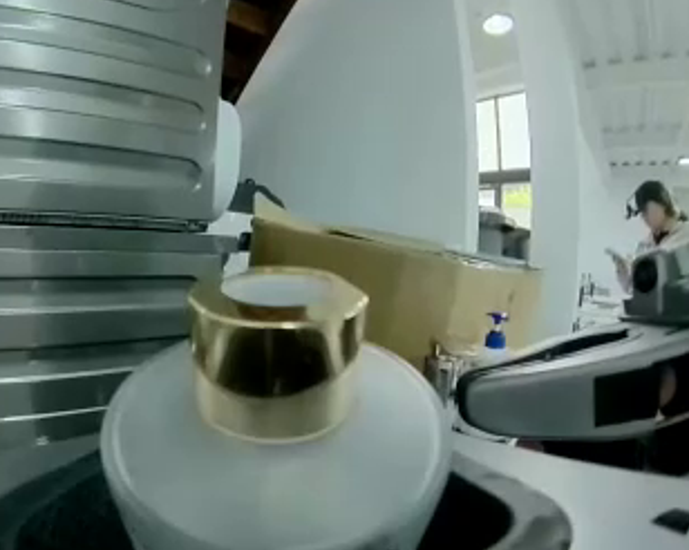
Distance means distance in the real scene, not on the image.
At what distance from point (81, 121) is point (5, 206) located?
5.79 inches

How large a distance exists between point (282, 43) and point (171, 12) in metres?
1.420

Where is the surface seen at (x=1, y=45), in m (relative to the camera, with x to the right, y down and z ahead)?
(-0.397, -0.290, 0.224)

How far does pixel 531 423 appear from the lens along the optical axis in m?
0.130

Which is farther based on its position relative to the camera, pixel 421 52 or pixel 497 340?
pixel 421 52

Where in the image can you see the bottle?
(271, 486)

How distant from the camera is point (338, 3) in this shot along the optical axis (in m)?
1.302

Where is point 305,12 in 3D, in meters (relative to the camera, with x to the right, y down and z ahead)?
(-0.134, -1.318, 1.435)

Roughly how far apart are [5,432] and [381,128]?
1.333 metres

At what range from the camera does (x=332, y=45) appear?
1348 millimetres

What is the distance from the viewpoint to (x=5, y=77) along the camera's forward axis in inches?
9.39

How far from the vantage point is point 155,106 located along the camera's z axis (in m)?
0.395

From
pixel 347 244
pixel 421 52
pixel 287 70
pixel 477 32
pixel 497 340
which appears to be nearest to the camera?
pixel 497 340

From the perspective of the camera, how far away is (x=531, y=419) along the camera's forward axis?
0.428 feet

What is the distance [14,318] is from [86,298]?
9.6 centimetres

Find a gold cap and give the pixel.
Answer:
(271,354)

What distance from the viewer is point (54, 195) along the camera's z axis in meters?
0.310

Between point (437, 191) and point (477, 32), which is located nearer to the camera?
point (437, 191)

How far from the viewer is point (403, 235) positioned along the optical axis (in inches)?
43.44
